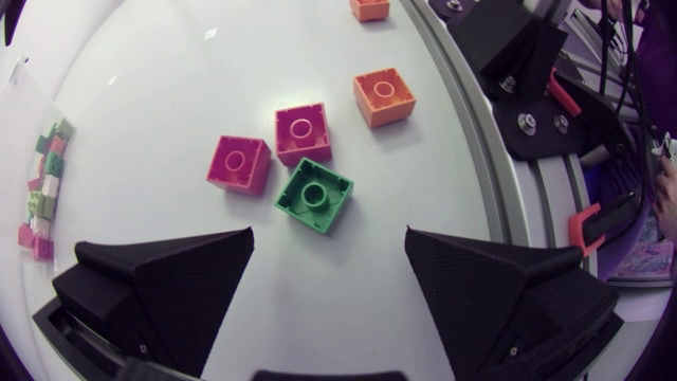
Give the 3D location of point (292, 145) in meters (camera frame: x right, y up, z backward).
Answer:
(-0.023, 0.018, -0.154)

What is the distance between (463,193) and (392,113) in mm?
71

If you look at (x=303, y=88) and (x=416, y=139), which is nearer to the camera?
(x=416, y=139)

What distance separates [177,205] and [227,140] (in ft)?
0.226

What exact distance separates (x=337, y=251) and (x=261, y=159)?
0.235 feet

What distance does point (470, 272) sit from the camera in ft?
0.185

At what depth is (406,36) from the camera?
194 millimetres

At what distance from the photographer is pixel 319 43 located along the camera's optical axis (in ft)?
0.646

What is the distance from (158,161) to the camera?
0.560ft

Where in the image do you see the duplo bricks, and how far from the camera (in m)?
(304, 131), 0.149 m

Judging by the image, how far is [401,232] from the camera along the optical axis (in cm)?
13.7

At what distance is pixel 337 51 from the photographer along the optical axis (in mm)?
191

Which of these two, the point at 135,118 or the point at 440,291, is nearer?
the point at 440,291

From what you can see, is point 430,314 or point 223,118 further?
point 223,118

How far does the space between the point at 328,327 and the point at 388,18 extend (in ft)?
0.892

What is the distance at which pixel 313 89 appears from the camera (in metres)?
0.178

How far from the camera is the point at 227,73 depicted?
19.5 cm

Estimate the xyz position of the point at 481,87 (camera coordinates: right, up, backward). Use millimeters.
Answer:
(96, 53, -121)
